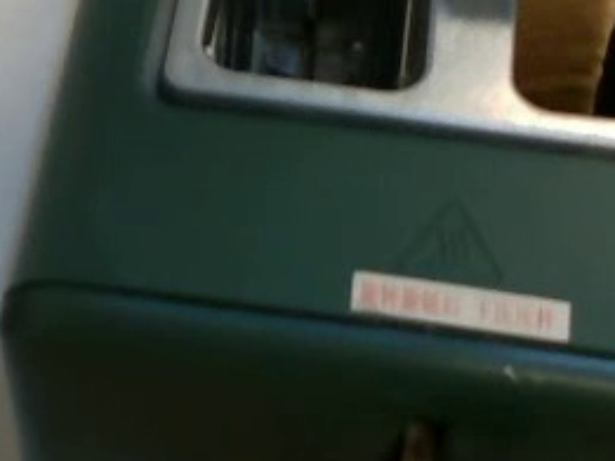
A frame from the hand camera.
Question: Would pixel <60, 403> be more than 10 centimetres from the camera in this shot?
A: Yes B: No
Answer: A

Question: Would the toaster at <253, 257> be more than 39 centimetres from the camera in this shot?
A: Yes B: No
Answer: B

Question: Would pixel <43, 45> be more than 24 centimetres from the camera in this shot?
A: Yes B: No
Answer: A

Question: Would pixel <97, 295> be more than 10 centimetres from the camera in this shot?
A: Yes B: No
Answer: A

Question: Would pixel <540, 361> be more than 30 centimetres from the camera in this shot?
A: No B: Yes
Answer: A

